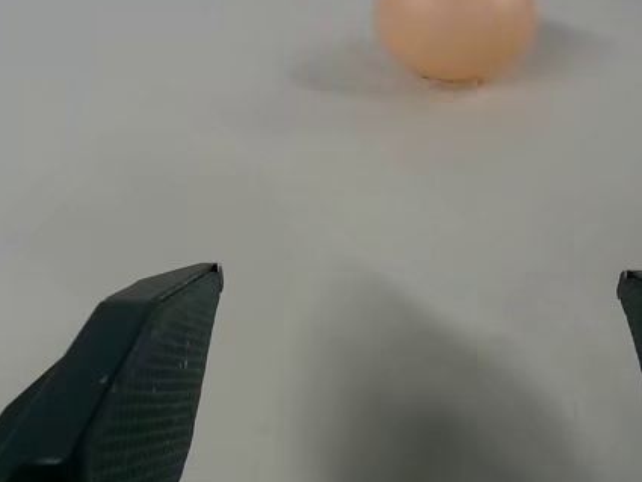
Which is at less depth: the surface at (517, 29) or the surface at (481, 351)? Return JSON. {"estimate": "surface at (481, 351)"}
What distance separates the surface at (449, 58) from the surface at (517, 29), in cm? Return JSON. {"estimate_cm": 2.2}
How far is the surface at (443, 378) from where the picture was taken, in cm? Return JSON. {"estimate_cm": 12.4}
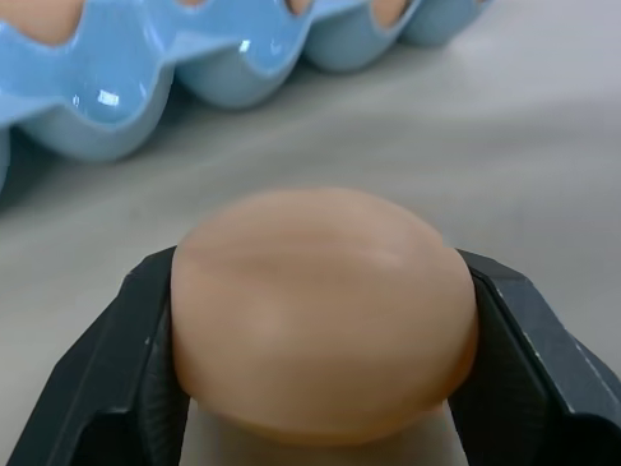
Which is at less depth: the surface at (422, 323) or the surface at (37, 28)? Return JSON. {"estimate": "surface at (422, 323)"}
What distance separates the surface at (292, 138) from the surface at (78, 368), in cm? Return JSON. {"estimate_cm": 10.7}
How far is the surface at (387, 10) from where the picture was taken, in cm? Return JSON. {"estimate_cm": 15.6}
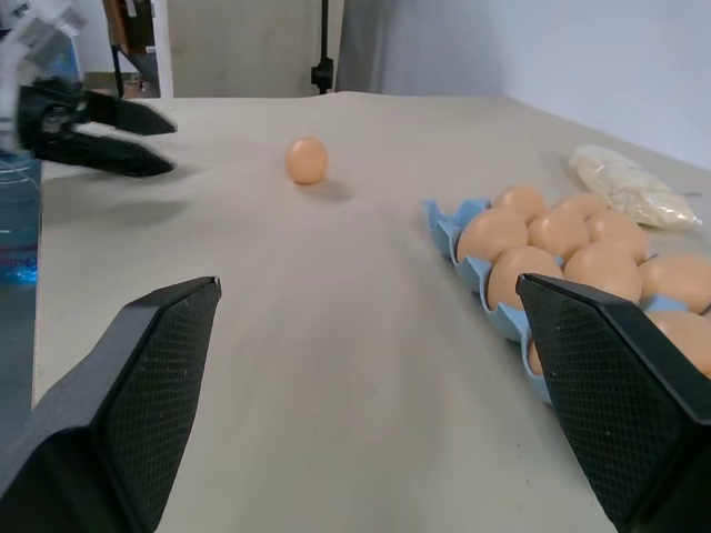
Which is at less depth: the surface at (536, 166) or the surface at (381, 388)? Return JSON. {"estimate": "surface at (381, 388)"}
What distance separates the surface at (381, 388) from the surface at (311, 293), in cm? Return JSON. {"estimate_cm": 8.0}
How far is the surface at (122, 328) from where the picture was taken, in cm? Return JSON. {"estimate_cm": 7.2}
